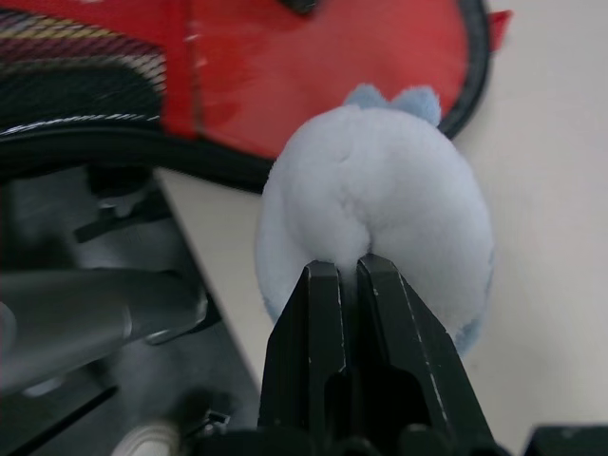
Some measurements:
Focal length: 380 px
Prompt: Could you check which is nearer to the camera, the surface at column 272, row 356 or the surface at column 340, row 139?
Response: Pretty sure it's the surface at column 272, row 356.

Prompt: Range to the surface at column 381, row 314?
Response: About 7.0 cm from the camera.

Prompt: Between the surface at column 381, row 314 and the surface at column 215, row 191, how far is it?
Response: Somewhere around 13.7 cm.

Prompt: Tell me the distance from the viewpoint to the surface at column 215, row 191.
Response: The surface at column 215, row 191 sits about 18.9 cm away.

